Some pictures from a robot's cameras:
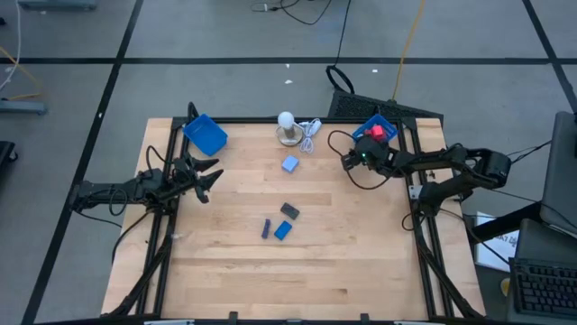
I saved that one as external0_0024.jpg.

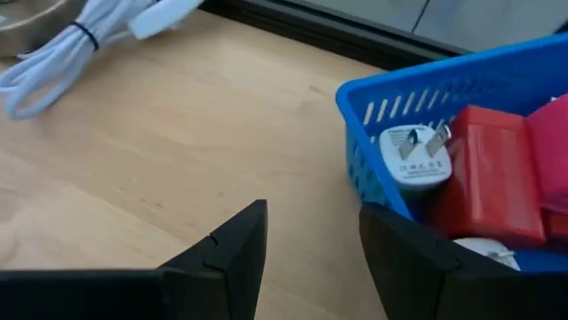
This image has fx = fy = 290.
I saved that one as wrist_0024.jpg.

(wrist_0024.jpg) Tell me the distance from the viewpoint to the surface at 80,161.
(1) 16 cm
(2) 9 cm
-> (1)
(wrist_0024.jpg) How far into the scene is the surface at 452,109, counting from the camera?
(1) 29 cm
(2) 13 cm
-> (2)
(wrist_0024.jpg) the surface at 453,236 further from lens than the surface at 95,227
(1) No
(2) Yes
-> (1)
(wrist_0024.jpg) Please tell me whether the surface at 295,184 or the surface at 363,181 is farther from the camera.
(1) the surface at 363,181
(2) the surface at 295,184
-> (2)
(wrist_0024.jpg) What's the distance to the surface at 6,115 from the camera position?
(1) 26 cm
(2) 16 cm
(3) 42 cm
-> (2)
